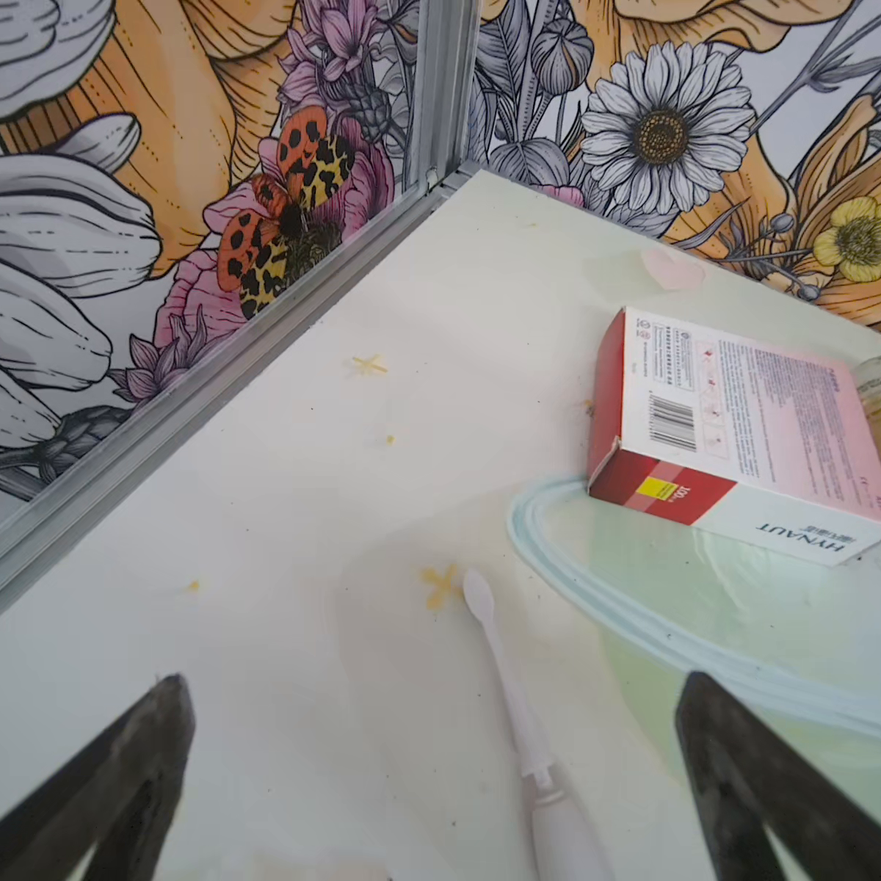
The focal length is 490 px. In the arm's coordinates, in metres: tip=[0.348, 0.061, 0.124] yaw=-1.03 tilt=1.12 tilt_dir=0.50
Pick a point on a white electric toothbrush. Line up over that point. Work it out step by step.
White electric toothbrush: at (571, 852)
Going straight down, the gripper lands at: (417, 765)
Gap right in the image ≈ 0.057 m
Gap up in the image ≈ -0.025 m
Image right, in the arm's axes = (cos(yaw), sin(yaw)) = (cos(-1.03), sin(-1.03)) = (0.515, -0.857)
Image up, in the arm's axes = (-sin(yaw), cos(yaw)) = (0.857, 0.515)
Move = gap right * image right + gap up * image up = 0.057 * (0.515, -0.857) + (-0.025) * (0.857, 0.515) = (0.008, -0.062) m
Target = tip + move = (0.348, 0.061) + (0.008, -0.062) = (0.356, -0.001) m
Length of the move = sqrt(0.008^2 + (-0.062)^2) = 0.063 m
Lined up before moving (within 0.02 m)? 0.063 >= 0.02, so no
